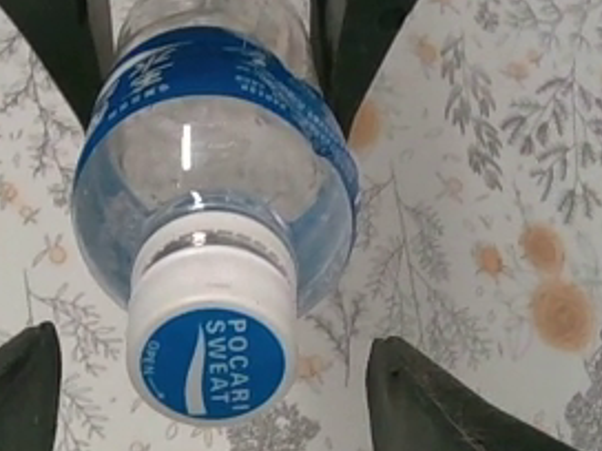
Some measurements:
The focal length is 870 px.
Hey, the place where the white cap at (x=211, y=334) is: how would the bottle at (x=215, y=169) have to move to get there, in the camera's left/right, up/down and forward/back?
Left: 0.0 inches, down: 1.1 inches, back: 0.9 inches
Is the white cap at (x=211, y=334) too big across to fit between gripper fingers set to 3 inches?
No
